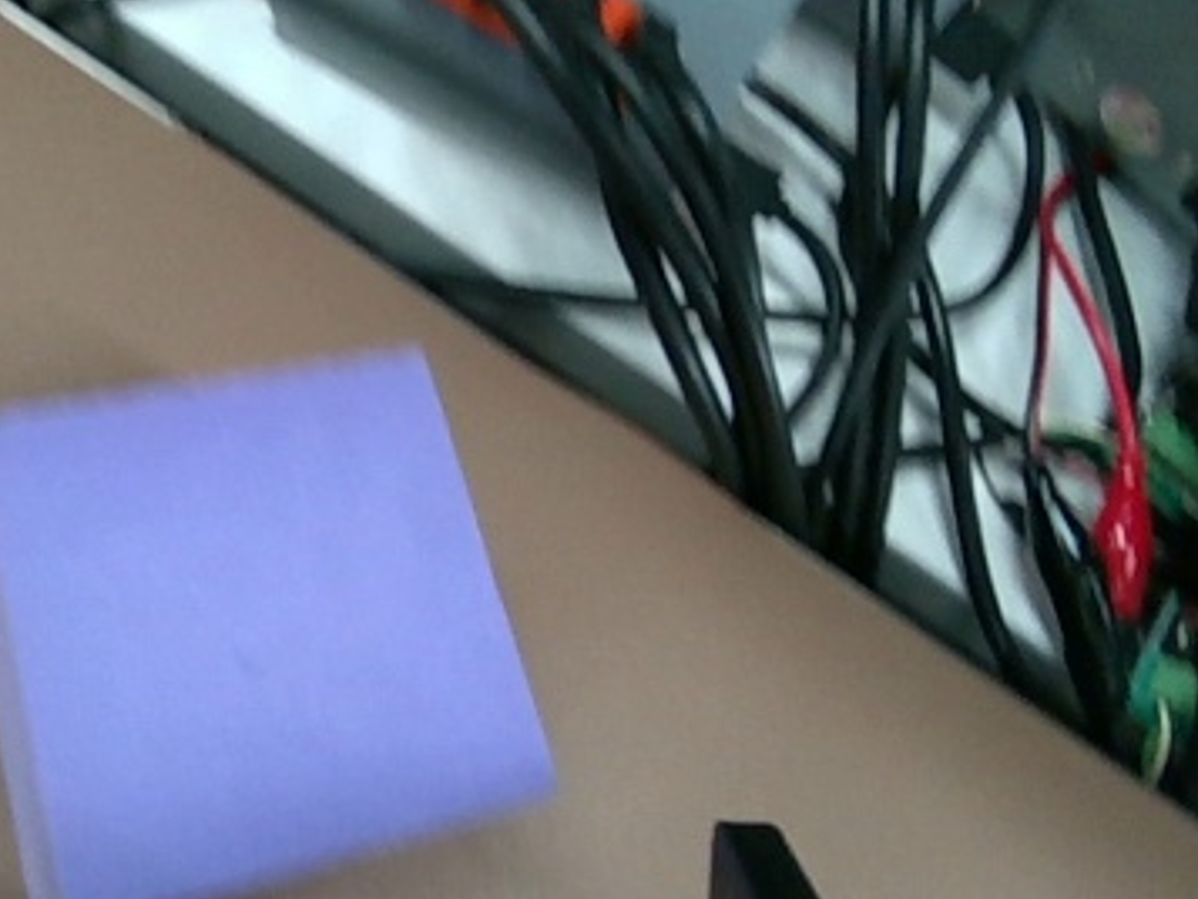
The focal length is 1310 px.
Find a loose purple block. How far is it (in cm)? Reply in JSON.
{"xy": [246, 622], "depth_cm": 15.5}
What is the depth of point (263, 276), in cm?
24.3
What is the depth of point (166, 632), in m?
0.152
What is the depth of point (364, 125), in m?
0.277
